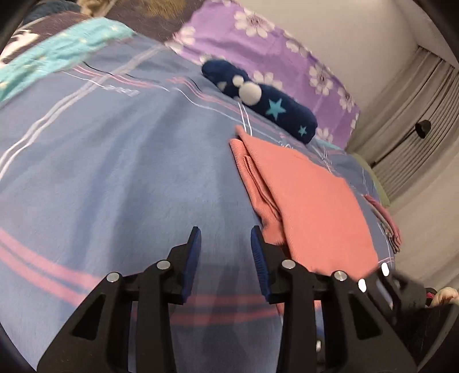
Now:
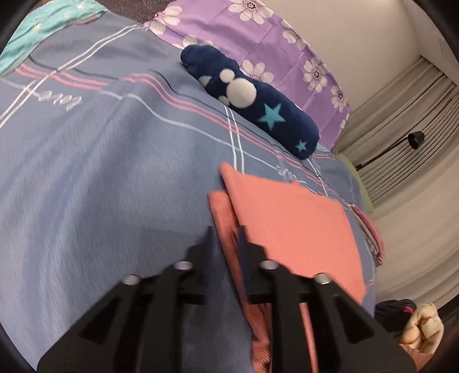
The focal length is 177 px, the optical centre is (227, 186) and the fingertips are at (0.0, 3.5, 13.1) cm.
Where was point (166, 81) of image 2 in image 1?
[195, 83]
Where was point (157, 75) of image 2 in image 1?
[188, 79]
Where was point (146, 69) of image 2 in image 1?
[181, 75]
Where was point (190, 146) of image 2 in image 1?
[214, 119]
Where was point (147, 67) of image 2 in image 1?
[180, 74]
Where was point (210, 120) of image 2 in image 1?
[228, 108]
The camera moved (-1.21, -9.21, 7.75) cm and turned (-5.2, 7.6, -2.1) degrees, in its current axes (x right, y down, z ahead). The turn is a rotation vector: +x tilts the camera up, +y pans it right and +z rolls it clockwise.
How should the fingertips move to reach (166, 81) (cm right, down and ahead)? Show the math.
Same point in image 1: (195, 83)
Lens distortion: too large to triangulate
Depth by eye ≈ 20.1 cm
Right of the camera ≈ -8.3 cm
Down from the camera ≈ -14.5 cm
Offset = (right, down, depth) − fingertips = (-8.3, -14.5, 20.1) − (0.0, 3.5, 13.1) = (-8.3, -18.0, 7.0) cm
Between the fingers? no
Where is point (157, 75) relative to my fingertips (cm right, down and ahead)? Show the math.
Same point in image 1: (188, 79)
Lens distortion: too large to triangulate
Depth by eye ≈ 18.5 cm
Right of the camera ≈ -9.2 cm
Down from the camera ≈ -14.5 cm
Offset = (right, down, depth) − fingertips = (-9.2, -14.5, 18.5) − (0.0, 3.5, 13.1) = (-9.2, -18.0, 5.4) cm
Between the fingers? no
